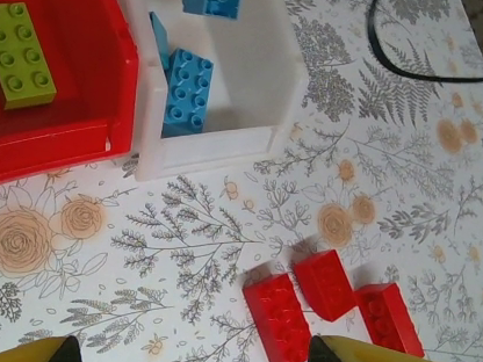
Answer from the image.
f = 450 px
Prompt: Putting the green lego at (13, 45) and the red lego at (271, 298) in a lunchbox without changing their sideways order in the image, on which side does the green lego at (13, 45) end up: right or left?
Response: Left

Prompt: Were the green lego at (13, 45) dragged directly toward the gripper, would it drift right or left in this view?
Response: Right

